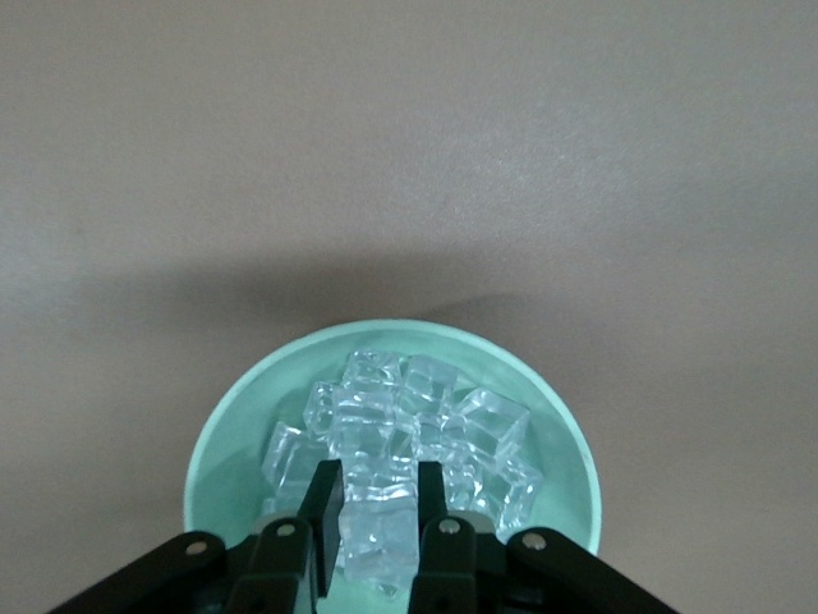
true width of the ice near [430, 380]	2 cm
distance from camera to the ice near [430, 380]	19 cm
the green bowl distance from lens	18 cm
